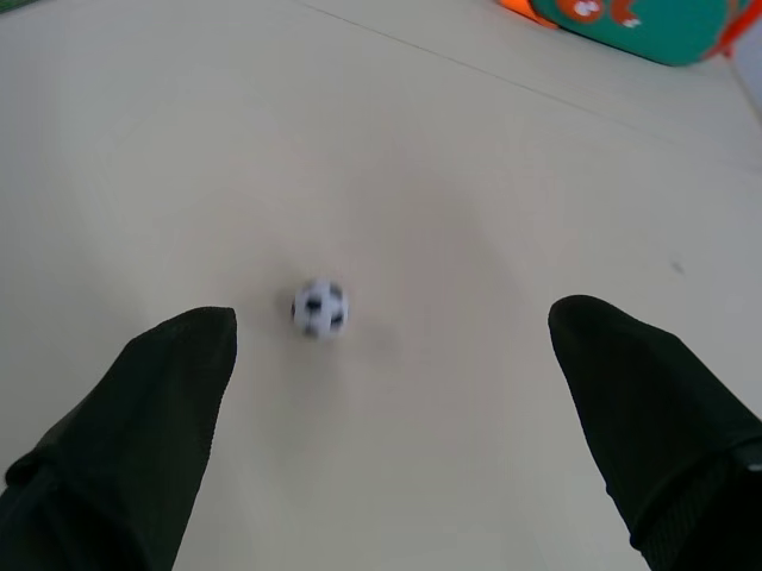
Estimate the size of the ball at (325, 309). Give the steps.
Actual span ≈ 2.4 cm
Edges: (291, 309), (348, 309)
Span in pixels = 348 - 291 = 57 px
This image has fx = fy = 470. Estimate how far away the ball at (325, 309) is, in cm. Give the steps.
Distance from the camera = focal length × actual span / span in pixels = 470 × 2.4 / 57 = 19.8 cm
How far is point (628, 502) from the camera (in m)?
0.072
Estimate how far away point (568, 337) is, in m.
0.092
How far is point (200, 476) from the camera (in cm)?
8.1
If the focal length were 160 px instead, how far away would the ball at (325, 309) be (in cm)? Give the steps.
Distance from the camera = focal length × actual span / span in pixels = 160 × 2.4 / 57 = 6.7 cm
